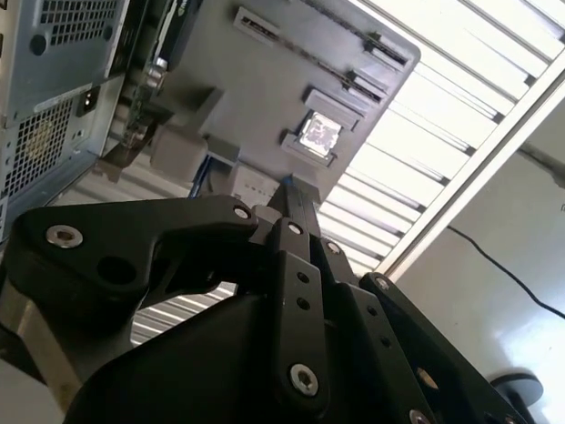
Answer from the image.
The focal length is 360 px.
* **less depth (the spot at pixel column 124, row 288 vs the spot at pixel column 351, row 274):** The spot at pixel column 124, row 288
* **closer to viewer the spot at pixel column 441, row 391 vs the spot at pixel column 222, row 104:** The spot at pixel column 441, row 391
* **measured depth of the spot at pixel column 303, row 104:** 34 centimeters
